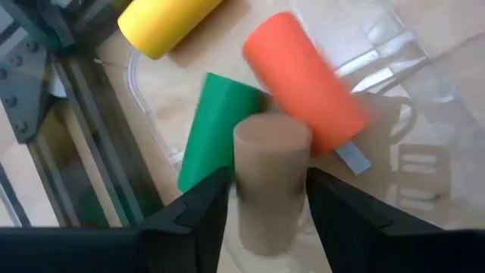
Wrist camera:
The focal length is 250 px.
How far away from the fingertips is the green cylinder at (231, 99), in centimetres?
4.0 centimetres
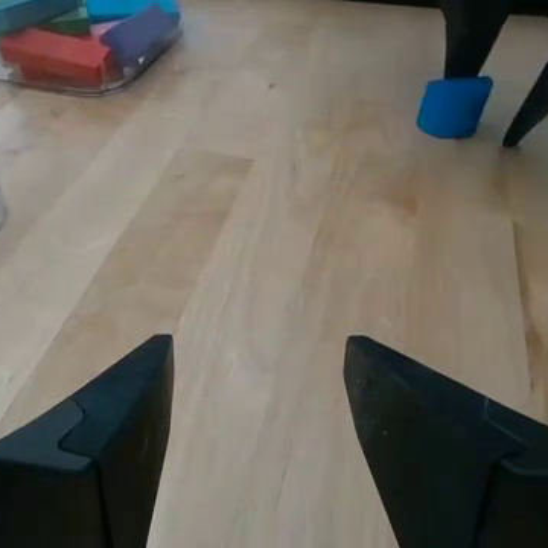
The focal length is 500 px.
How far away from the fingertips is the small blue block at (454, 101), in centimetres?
25.1 centimetres
